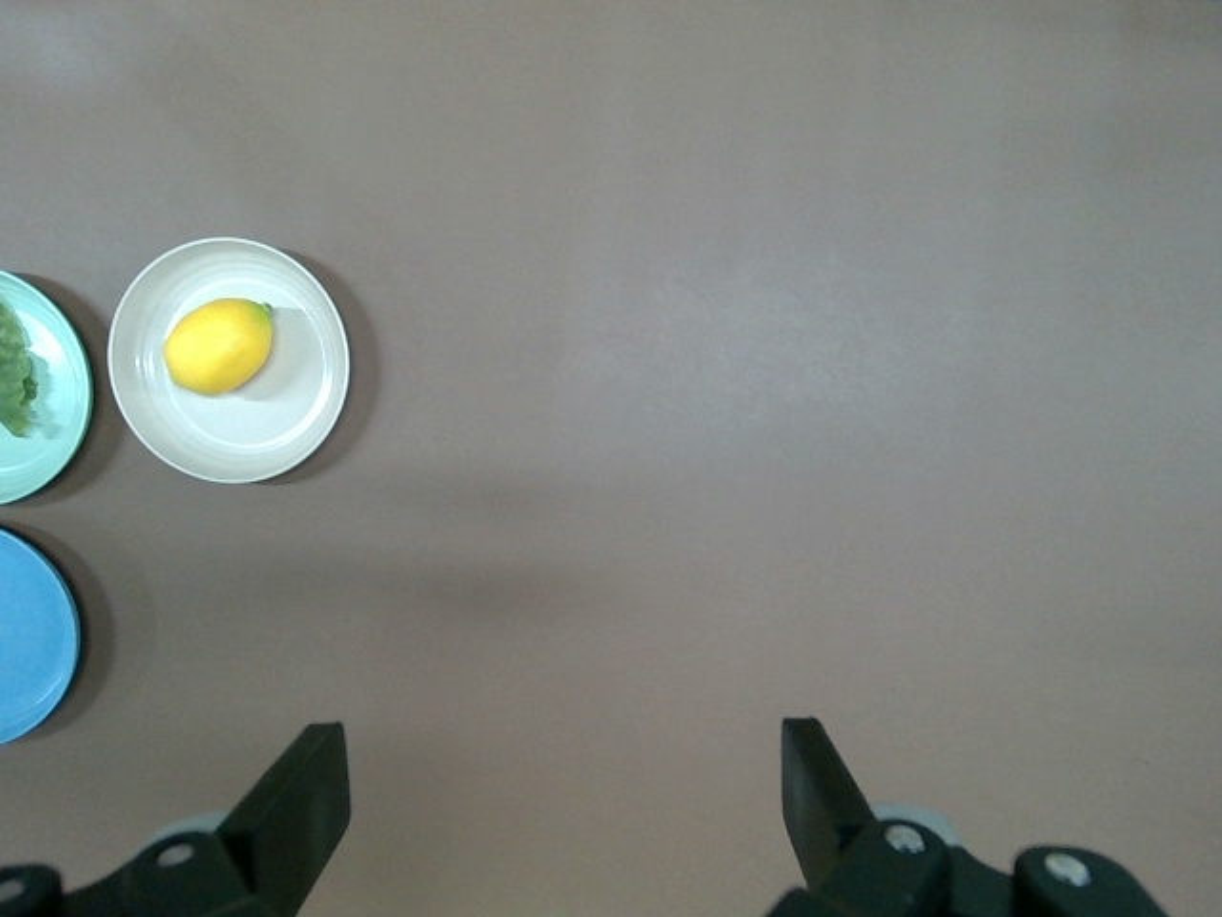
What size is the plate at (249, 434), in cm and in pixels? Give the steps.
True span: about 19.8 cm
Edge pixels: (229, 237), (229, 482)
Span in pixels = 482 - 237 = 245 px
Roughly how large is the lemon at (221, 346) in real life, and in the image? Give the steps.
True span: about 8.0 cm
Edge pixels: (163, 346), (270, 346)
Span in pixels = 270 - 163 = 107 px
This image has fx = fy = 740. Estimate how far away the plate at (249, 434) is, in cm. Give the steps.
Distance = focal length * true span / span in pixels = 740 * 19.8 / 245 = 59.8 cm
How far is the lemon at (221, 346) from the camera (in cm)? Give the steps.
Distance = focal length * true span / span in pixels = 740 * 8.0 / 107 = 55.3 cm
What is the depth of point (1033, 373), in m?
0.601
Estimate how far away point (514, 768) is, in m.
0.642
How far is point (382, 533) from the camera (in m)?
0.627
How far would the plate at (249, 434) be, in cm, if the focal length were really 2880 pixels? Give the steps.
Distance = focal length * true span / span in pixels = 2880 * 19.8 / 245 = 232.8 cm
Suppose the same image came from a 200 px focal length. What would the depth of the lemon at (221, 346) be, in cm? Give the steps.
Distance = focal length * true span / span in pixels = 200 * 8.0 / 107 = 15.0 cm
